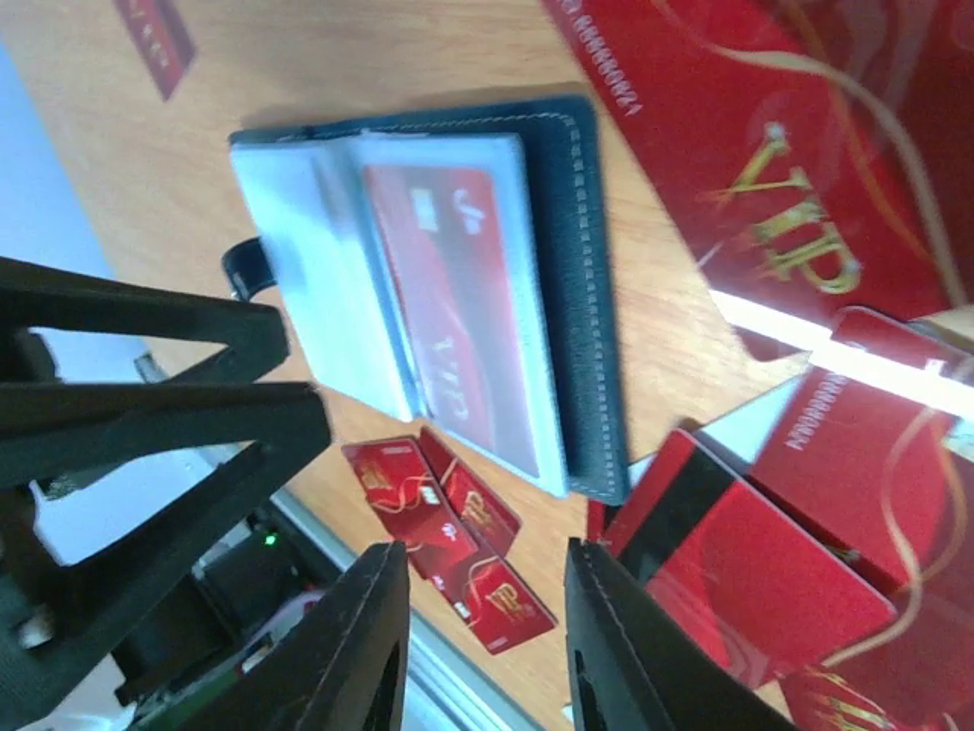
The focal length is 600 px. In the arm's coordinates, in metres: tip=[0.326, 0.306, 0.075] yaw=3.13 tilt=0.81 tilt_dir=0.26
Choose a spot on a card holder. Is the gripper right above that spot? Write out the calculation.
Card holder: at (556, 130)
Where the gripper would land: (694, 393)
Error right in the picture ≈ -0.039 m
Error up in the picture ≈ 0.049 m
Picture right, in the arm's axes = (cos(yaw), sin(yaw)) = (cos(3.13), sin(3.13)) = (-1.000, 0.012)
Picture up, in the arm's axes = (-sin(yaw), cos(yaw)) = (-0.012, -1.000)
Move = error right × picture right + error up × picture up = -0.039 × (-1.000, 0.012) + 0.049 × (-0.012, -1.000) = (0.038, -0.049) m
Goal = tip + move = (0.326, 0.306) + (0.038, -0.049) = (0.364, 0.257) m
Length of the move = √(0.038² + (-0.049)²) = 0.062 m
Lined up (within 0.02 m)? 0.062 ≥ 0.02, so no
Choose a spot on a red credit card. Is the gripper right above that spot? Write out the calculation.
Red credit card: at (404, 494)
Where the gripper would land: (694, 393)
Error right in the picture ≈ -0.117 m
Error up in the picture ≈ -0.129 m
Picture right, in the arm's axes = (cos(yaw), sin(yaw)) = (cos(3.13), sin(3.13)) = (-1.000, 0.012)
Picture up, in the arm's axes = (-sin(yaw), cos(yaw)) = (-0.012, -1.000)
Move = error right × picture right + error up × picture up = -0.117 × (-1.000, 0.012) + (-0.129) × (-0.012, -1.000) = (0.119, 0.128) m
Goal = tip + move = (0.326, 0.306) + (0.119, 0.128) = (0.445, 0.434) m
Length of the move = √(0.119² + 0.128²) = 0.175 m
Lined up (within 0.02 m)? 0.175 ≥ 0.02, so no
